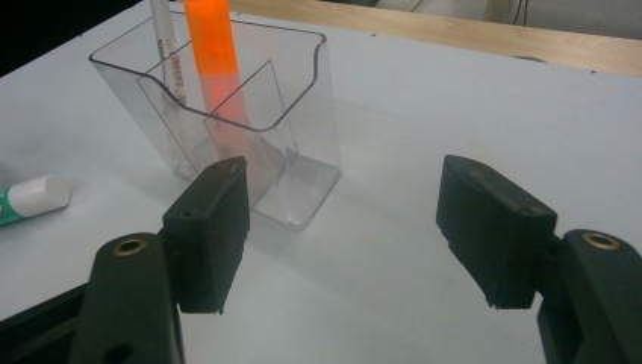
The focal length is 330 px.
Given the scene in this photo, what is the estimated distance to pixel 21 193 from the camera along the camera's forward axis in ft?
0.774

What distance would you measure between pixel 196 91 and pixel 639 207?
0.281m

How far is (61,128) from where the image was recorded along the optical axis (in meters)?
0.325

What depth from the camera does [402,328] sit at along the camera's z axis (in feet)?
0.552

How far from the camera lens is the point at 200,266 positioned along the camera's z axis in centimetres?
7.2

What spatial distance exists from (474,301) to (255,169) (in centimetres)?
13.5

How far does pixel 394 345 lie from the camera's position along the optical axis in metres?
0.164

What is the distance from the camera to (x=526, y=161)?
0.743ft

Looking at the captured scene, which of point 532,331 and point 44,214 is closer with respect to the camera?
point 532,331

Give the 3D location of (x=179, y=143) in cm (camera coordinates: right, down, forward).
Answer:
(-8.8, -2.4, 20.5)

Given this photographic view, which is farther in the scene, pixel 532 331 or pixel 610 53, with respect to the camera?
pixel 610 53

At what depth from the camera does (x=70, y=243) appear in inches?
9.08

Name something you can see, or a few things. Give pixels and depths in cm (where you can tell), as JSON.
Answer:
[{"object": "clear plastic box", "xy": [227, 114]}, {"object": "orange marker", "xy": [215, 64], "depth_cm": 18.9}, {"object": "thin white pen", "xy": [165, 46], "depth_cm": 21.3}]

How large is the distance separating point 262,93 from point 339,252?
0.350 ft

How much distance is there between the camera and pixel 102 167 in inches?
10.96

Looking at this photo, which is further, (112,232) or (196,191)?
(112,232)

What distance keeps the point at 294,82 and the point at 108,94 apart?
26.8 centimetres

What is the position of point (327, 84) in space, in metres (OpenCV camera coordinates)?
(0.004, -0.052, 0.176)
